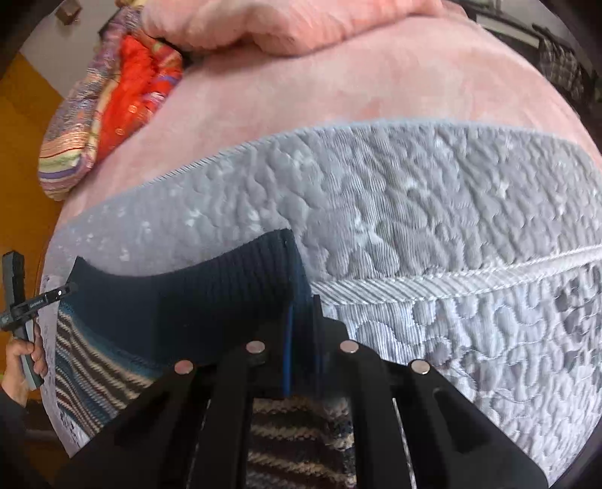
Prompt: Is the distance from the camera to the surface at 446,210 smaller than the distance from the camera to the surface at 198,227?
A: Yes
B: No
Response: A

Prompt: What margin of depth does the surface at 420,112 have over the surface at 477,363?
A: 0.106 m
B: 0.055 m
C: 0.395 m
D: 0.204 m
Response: A

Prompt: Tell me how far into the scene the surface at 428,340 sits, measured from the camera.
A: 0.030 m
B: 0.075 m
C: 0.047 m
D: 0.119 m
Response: D

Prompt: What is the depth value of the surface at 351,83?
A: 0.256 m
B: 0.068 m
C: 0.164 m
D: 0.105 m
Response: A

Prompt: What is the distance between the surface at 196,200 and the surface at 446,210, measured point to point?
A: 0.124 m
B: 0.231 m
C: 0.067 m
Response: B

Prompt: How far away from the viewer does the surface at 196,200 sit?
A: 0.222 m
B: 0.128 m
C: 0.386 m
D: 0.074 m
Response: A

